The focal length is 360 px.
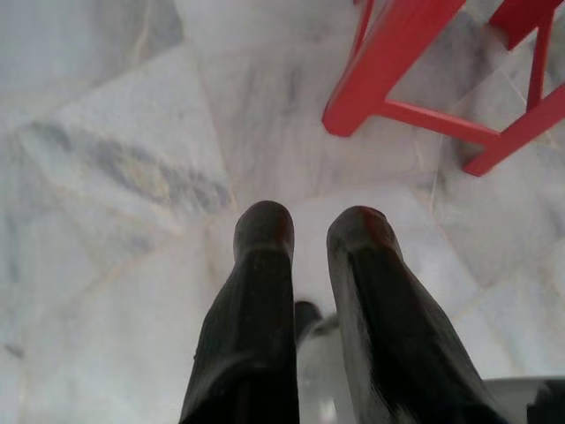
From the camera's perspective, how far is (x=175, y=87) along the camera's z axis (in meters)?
0.669

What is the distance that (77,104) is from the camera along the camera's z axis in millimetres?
650

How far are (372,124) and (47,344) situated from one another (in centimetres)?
68.6

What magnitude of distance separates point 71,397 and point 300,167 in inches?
21.36

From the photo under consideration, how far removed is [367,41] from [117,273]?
53.6 cm

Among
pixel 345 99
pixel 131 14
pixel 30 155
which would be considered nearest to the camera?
pixel 345 99

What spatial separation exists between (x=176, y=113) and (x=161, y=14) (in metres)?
0.210

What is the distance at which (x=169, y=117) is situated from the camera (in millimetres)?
658

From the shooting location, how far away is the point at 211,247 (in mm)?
624

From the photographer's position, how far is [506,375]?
0.628 meters

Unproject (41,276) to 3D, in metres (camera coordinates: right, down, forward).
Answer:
(-0.414, 0.110, 0.598)

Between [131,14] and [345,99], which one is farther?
[131,14]

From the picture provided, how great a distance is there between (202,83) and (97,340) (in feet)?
1.608

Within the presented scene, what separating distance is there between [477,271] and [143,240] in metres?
0.605

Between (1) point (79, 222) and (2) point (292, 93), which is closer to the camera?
(1) point (79, 222)

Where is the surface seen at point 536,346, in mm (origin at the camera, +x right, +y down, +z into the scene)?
(453, 246, 641)

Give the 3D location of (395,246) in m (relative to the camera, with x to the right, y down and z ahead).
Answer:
(0.025, 0.008, 0.081)

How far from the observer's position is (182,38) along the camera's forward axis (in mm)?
688

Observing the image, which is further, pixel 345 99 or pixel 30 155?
pixel 30 155

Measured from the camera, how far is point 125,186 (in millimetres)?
631

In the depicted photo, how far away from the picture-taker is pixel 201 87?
26.50 inches

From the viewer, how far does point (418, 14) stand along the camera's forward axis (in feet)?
1.283

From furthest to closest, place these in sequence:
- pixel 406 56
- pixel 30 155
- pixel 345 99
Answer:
pixel 30 155 > pixel 345 99 > pixel 406 56
